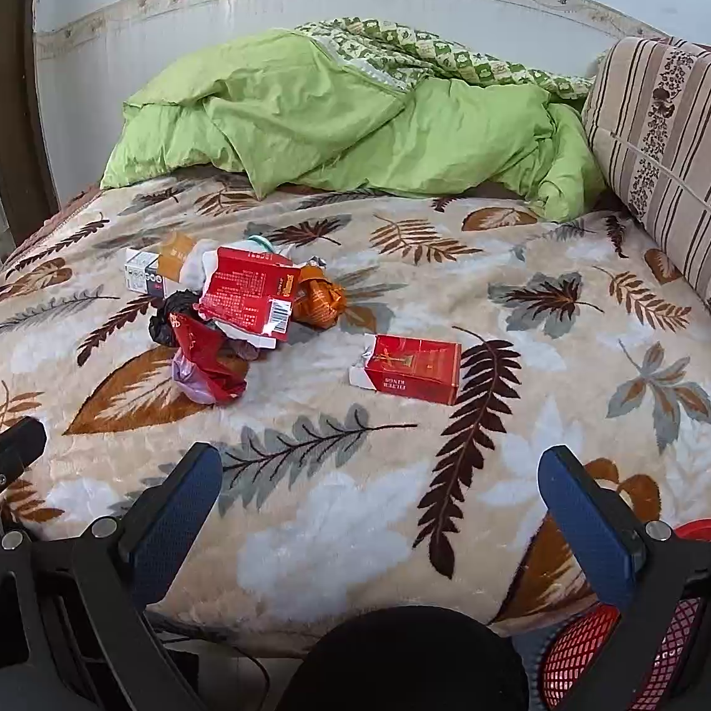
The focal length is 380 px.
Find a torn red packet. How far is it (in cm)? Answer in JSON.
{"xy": [405, 366], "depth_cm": 31.1}
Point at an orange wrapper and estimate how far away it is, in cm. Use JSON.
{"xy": [318, 301], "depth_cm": 35.7}
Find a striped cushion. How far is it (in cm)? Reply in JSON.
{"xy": [655, 121], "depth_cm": 45.7}
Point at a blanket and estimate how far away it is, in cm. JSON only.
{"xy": [343, 104], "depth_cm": 63.5}
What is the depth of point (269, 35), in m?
0.644
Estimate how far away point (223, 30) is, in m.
0.722
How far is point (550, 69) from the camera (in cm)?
82.6
